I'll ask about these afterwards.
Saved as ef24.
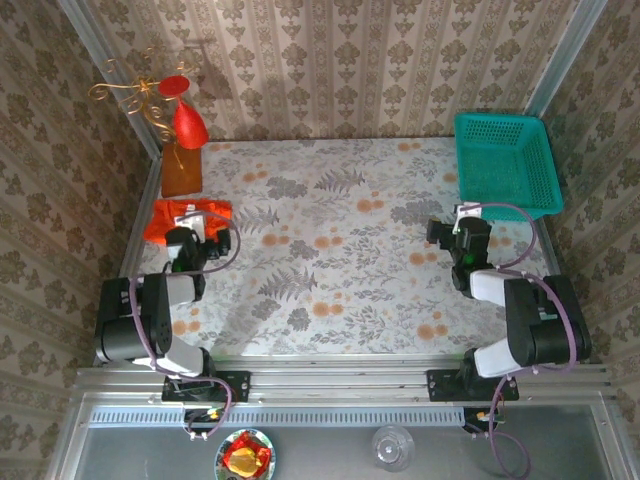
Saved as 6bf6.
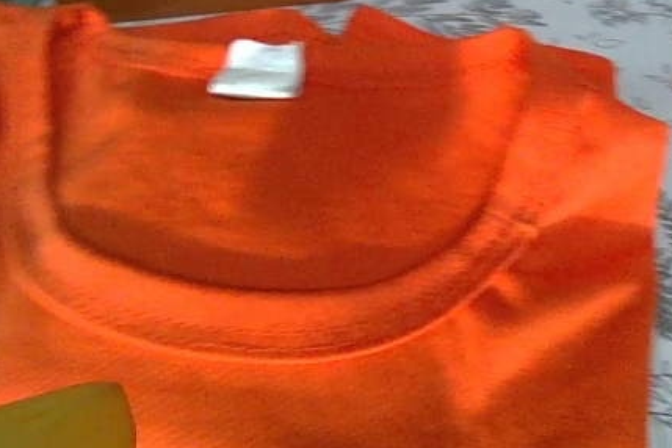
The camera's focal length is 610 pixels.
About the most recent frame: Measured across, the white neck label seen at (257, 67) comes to 1.6 centimeters.
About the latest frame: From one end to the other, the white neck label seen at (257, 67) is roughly 2.4 centimeters.
